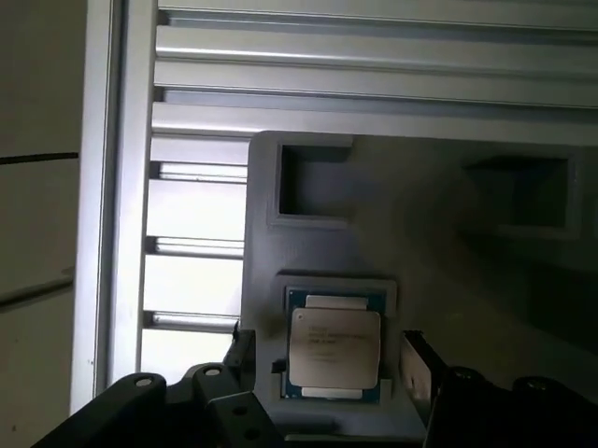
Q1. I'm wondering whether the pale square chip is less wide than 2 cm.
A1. No.

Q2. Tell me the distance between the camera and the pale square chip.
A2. 17.3 cm.

